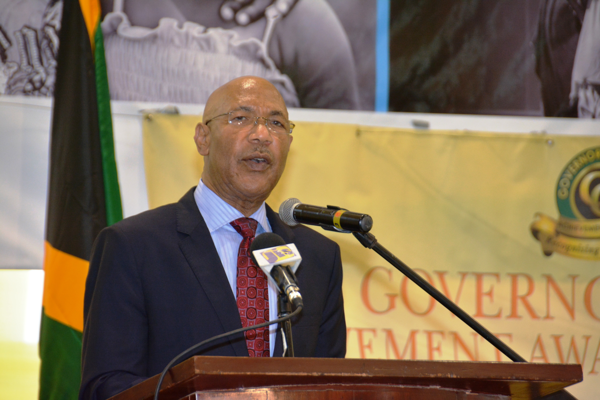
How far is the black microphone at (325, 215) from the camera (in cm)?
451.0
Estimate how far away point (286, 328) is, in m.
4.389
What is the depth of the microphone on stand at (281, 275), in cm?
440.5
